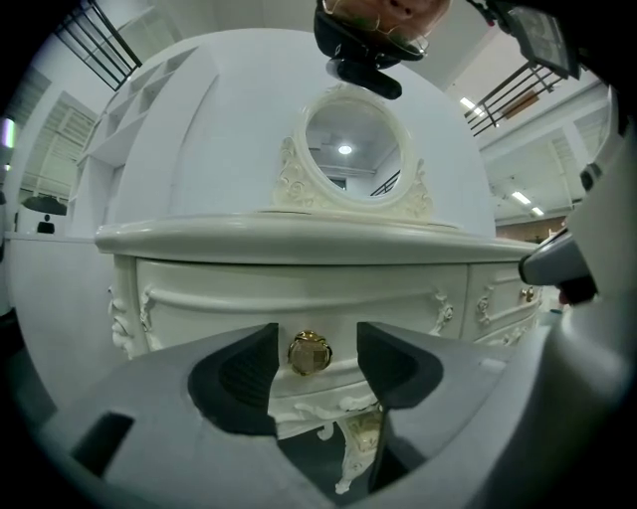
**Is the gap between the camera and pixel column 265, row 160 smaller than 100 cm? True or false?**
true

**I'd like to know which is nearer the camera: pixel column 218, row 130 or pixel column 414, row 228. Tell me briefly.**
Pixel column 414, row 228 is nearer the lens.

**Given pixel column 198, row 264 and pixel column 418, row 200, return the one farther from the camera. Tell me briefly.**
Farther: pixel column 418, row 200

**What distance separates pixel column 418, row 200 from pixel column 265, row 160, in cm? Tell me briefly.**
66.0 cm

**How far into the scene is pixel column 246, row 254, counting from the camera, in cm? Tell me briefly.**
Depth: 10.0 cm.

**For this image, is pixel column 359, row 271 less than 20 cm away from the camera? True or false?**
true

